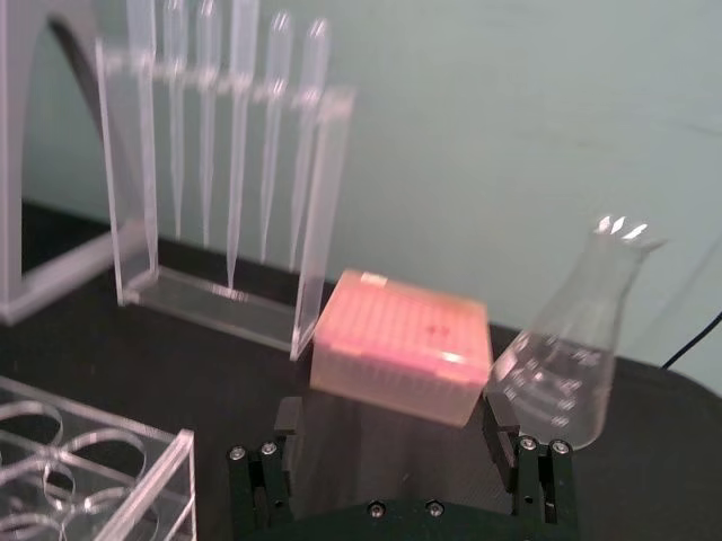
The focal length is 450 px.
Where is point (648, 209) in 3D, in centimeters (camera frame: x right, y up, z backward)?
(42.3, 9.2, -64.7)

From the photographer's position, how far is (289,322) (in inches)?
14.03

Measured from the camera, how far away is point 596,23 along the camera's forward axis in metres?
0.556

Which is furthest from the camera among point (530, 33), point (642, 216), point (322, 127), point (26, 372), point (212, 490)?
point (642, 216)

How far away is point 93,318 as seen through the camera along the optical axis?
1.090 feet

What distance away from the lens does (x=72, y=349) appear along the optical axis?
302mm

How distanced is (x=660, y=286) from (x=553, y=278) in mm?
159

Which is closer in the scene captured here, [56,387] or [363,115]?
[56,387]

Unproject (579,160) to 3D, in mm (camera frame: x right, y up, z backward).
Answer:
(317, 160, -637)

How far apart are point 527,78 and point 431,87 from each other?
0.130 meters

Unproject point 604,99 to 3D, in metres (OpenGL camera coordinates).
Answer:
(0.330, 0.232, -0.594)

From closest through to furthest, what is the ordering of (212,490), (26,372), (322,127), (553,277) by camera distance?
(212,490)
(322,127)
(26,372)
(553,277)

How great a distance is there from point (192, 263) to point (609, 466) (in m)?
0.382

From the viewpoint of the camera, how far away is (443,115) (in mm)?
648

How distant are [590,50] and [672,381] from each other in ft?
1.391

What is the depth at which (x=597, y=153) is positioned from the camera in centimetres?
62.8

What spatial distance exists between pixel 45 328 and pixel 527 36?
2.048ft

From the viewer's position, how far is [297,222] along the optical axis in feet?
1.026

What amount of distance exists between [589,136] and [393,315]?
0.481 metres

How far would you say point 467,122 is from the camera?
25.41 inches

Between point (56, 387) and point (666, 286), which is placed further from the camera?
point (666, 286)

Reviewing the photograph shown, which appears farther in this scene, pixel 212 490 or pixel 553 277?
pixel 553 277

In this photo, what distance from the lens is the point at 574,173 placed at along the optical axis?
647 mm
